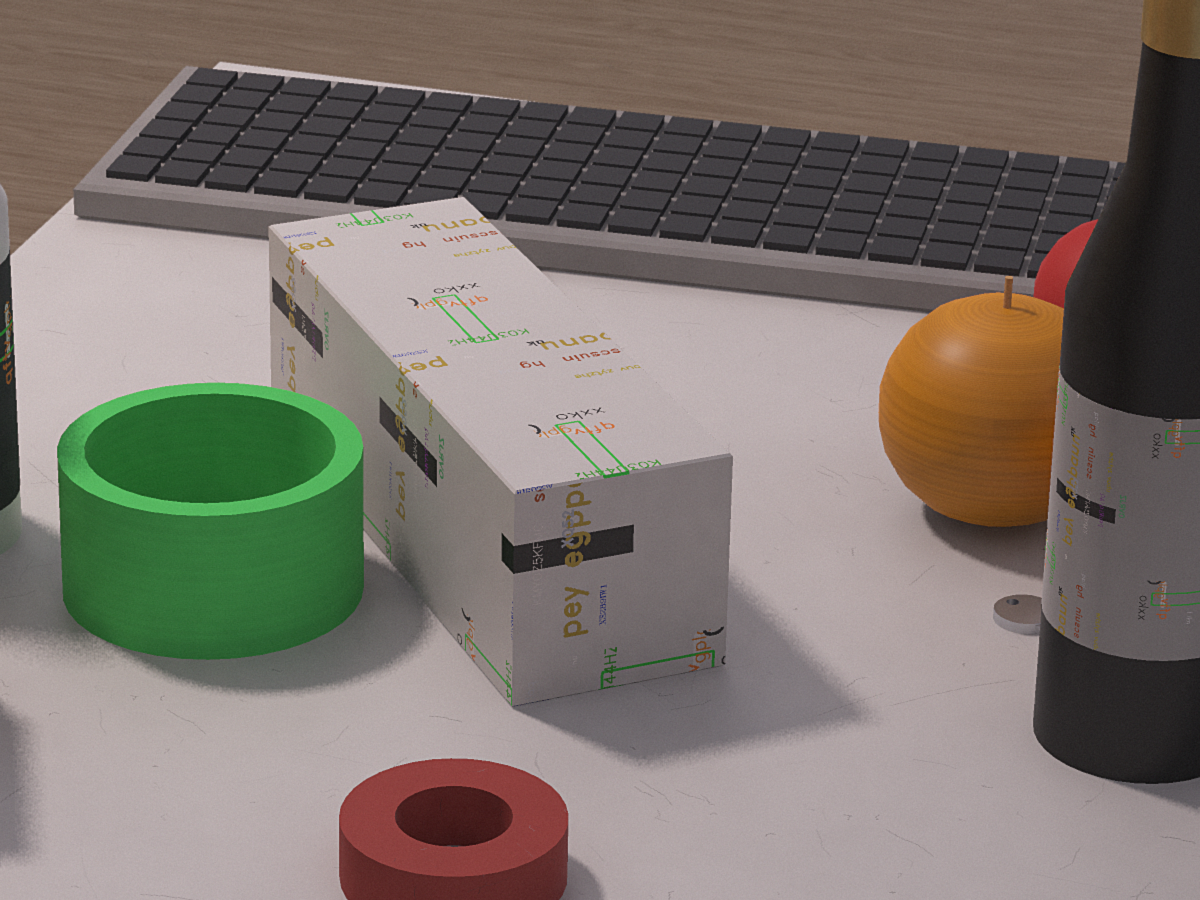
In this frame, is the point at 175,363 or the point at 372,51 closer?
the point at 175,363

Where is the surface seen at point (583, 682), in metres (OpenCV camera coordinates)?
(-0.005, 0.068, 1.237)

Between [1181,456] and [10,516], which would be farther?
[10,516]

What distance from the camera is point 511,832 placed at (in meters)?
1.131

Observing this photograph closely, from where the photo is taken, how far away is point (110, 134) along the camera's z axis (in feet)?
10.830

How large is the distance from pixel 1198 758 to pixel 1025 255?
0.344 meters

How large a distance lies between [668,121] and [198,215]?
0.634ft

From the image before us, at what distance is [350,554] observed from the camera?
4.170 feet

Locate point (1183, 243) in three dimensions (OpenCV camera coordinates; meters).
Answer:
(0.157, -0.056, 1.135)

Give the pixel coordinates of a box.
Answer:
(508,450)

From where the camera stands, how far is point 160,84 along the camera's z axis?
3401 millimetres

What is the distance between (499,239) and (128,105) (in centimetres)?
203.4

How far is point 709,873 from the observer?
3.773 feet

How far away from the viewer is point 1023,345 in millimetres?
1306

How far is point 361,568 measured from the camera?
128.5 cm

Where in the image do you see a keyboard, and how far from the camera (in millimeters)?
[604,187], 1547 millimeters

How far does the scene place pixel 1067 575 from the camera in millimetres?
1185

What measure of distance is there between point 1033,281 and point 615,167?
6.84 inches

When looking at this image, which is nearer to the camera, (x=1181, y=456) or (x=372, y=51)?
(x=1181, y=456)
